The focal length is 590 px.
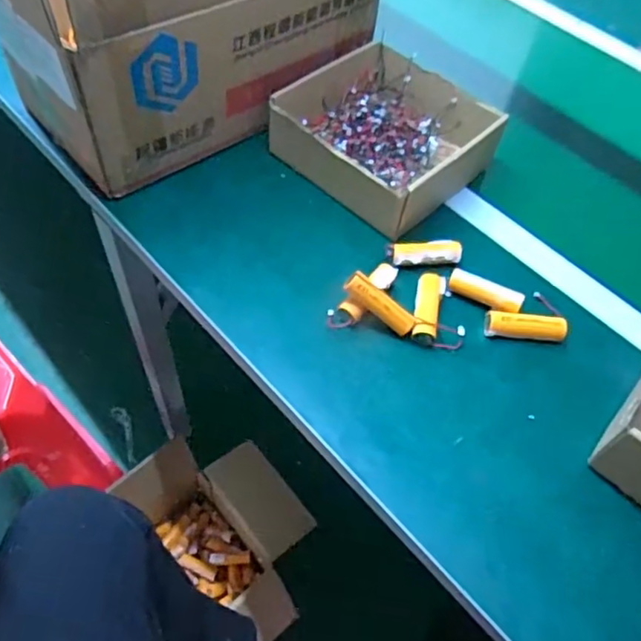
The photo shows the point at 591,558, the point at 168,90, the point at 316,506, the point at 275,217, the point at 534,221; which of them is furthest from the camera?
the point at 316,506

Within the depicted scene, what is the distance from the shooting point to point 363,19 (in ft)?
2.320

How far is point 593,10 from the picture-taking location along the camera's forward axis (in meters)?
1.011

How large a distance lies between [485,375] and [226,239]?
29.4cm

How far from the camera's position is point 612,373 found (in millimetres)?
546

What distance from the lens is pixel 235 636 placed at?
0.856 meters

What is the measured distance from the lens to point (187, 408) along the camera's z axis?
117.7 cm

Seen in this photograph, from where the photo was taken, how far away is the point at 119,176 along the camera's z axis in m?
0.600

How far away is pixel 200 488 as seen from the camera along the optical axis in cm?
112.8

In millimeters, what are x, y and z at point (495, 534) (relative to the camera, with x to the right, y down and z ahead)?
(134, 164, 452)

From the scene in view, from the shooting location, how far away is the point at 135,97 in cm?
55.0

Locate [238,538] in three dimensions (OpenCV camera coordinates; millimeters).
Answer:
(-154, 408, 1100)

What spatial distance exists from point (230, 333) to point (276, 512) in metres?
0.591

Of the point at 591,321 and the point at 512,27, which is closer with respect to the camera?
the point at 591,321

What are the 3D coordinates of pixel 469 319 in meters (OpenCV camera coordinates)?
(0.144, -0.001, 0.570)

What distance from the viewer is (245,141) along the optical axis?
2.258ft

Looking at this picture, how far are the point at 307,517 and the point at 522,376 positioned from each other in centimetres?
60.3

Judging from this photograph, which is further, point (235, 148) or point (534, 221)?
point (534, 221)

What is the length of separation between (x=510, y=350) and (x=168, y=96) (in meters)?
0.412

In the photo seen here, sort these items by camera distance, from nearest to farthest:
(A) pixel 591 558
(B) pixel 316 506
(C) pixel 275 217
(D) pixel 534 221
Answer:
(A) pixel 591 558 < (C) pixel 275 217 < (D) pixel 534 221 < (B) pixel 316 506

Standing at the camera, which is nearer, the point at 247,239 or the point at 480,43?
the point at 247,239

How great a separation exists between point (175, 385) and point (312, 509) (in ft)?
1.157

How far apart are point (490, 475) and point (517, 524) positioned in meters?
0.041
